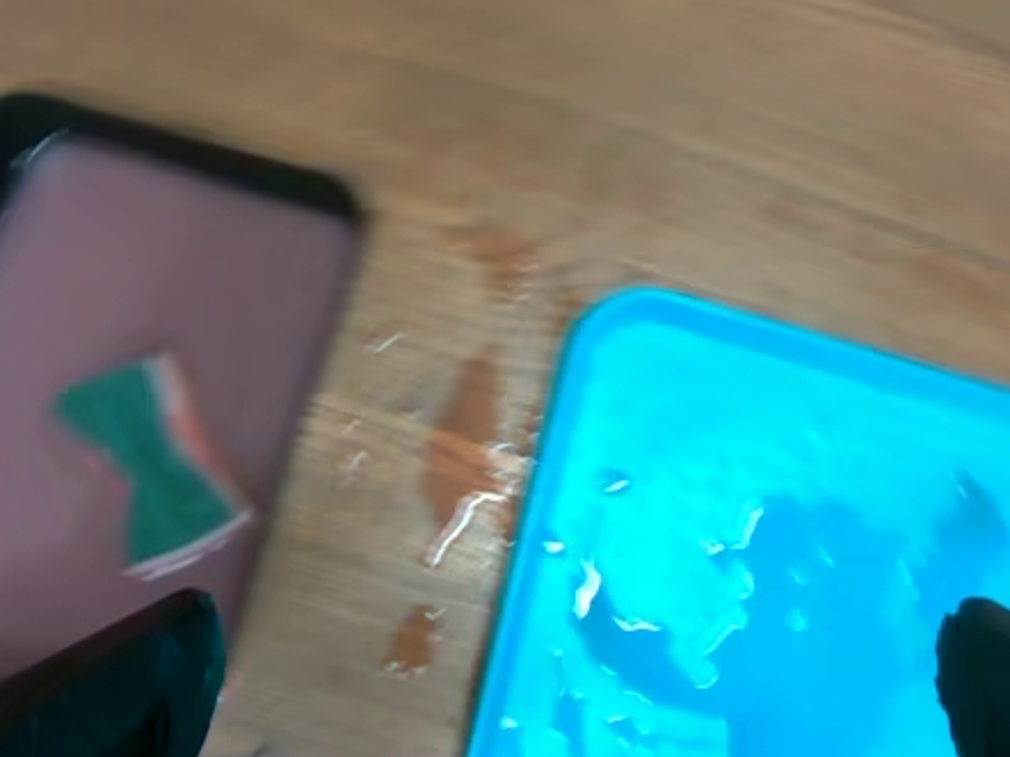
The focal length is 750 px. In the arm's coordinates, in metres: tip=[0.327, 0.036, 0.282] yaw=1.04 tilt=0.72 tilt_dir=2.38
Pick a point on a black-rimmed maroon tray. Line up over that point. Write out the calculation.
Black-rimmed maroon tray: pixel (7, 412)
Going straight down, the gripper lands at: (464, 572)
Offset right in the picture ≈ -0.215 m
Offset up in the picture ≈ 0.068 m
Picture right, in the arm's axes = (cos(yaw), sin(yaw)) = (cos(1.04), sin(1.04)) = (0.506, 0.862)
Picture up, in the arm's axes = (-sin(yaw), cos(yaw)) = (-0.862, 0.506)
Move = offset right × picture right + offset up × picture up = -0.215 × (0.506, 0.862) + 0.068 × (-0.862, 0.506) = (-0.167, -0.151) m
Target = tip + move = (0.327, 0.036) + (-0.167, -0.151) = (0.160, -0.115) m
Distance to move = √((-0.167)² + (-0.151)²) = 0.225 m
Lined up already (within 0.02 m)? 0.225 ≥ 0.02, so no
